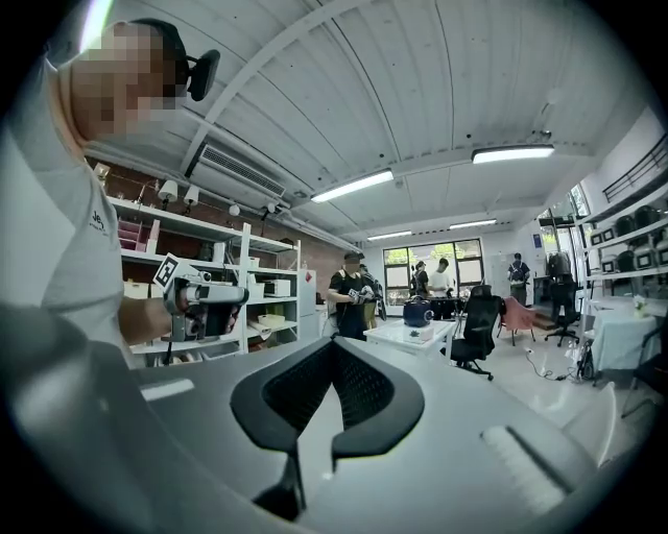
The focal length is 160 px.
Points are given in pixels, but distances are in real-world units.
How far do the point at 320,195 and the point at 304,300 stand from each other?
1.812 meters

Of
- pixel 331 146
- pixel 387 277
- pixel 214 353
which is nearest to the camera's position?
pixel 214 353

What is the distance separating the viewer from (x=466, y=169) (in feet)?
6.061

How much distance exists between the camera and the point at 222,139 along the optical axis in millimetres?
1404

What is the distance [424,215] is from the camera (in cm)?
342.2

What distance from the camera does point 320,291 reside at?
426.4 centimetres

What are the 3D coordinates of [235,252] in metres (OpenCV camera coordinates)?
(-1.686, -0.124, 2.409)

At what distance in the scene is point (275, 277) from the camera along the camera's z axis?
2.729m

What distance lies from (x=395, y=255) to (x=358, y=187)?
3.946 meters

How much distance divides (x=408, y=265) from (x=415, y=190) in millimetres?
3113

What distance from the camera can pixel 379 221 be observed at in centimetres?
401.0

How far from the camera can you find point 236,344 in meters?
1.608

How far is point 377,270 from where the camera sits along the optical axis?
5.500m

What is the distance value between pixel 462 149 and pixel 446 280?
91.67 inches

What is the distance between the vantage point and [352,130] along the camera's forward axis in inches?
59.26

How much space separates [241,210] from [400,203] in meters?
3.175

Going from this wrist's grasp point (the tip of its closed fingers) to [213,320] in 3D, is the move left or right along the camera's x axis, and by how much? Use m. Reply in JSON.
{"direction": "left", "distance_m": 0.210}

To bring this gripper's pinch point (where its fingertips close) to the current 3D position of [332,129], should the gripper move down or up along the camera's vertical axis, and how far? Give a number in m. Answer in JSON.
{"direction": "up", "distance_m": 1.547}

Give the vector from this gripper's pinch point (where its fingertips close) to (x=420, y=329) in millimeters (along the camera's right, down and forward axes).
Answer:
(808, 593, 1190)

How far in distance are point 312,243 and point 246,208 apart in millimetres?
2005

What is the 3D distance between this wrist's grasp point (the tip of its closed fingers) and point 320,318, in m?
3.316

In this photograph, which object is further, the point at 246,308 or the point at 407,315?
the point at 246,308

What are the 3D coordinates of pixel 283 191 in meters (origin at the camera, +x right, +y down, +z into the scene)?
(-0.814, -1.097, 2.316)

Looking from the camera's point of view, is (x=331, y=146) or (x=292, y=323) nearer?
(x=331, y=146)

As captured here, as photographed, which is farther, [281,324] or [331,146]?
[281,324]

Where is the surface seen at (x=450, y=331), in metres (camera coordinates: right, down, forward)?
(1.129, 0.693, 1.250)

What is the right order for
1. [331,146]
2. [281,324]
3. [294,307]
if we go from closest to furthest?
[331,146]
[281,324]
[294,307]
